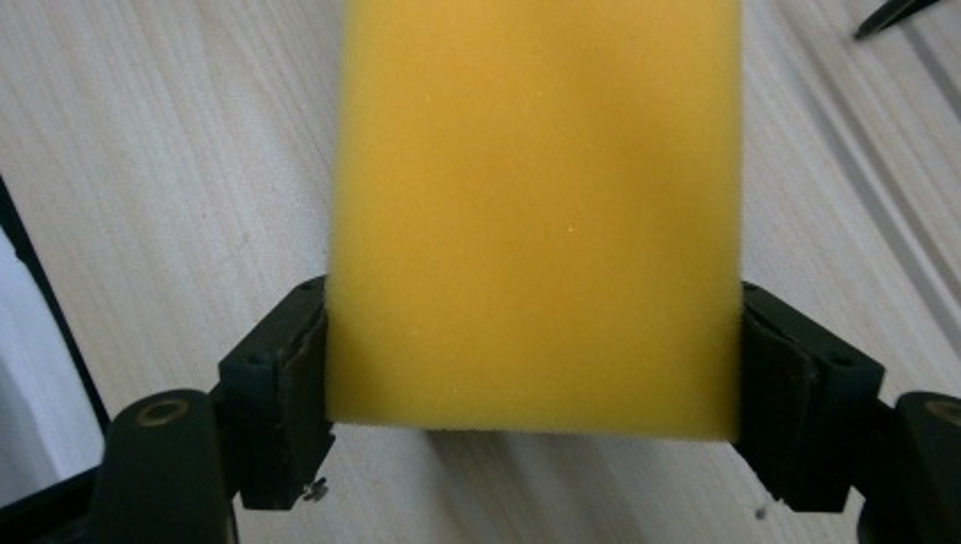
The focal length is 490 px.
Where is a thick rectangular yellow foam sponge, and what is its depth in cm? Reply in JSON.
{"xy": [536, 286], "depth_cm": 7.6}
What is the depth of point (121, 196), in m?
0.134
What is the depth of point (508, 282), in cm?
7.6
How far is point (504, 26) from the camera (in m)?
0.078
